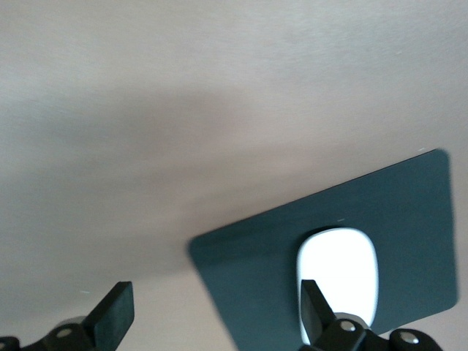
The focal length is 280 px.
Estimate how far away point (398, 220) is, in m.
0.228
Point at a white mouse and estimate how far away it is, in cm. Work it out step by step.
Position in the image: (337, 257)
Opposite edges: (297, 277), (377, 277)
Size in pixels = 377 − 297 = 80 px
Physical size ≈ 6.3 cm
Distance = focal length × physical size ÷ size in pixels = 280 × 6.3 ÷ 80 = 22.1 cm
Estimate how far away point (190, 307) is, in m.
0.232
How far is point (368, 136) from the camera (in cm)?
20.1
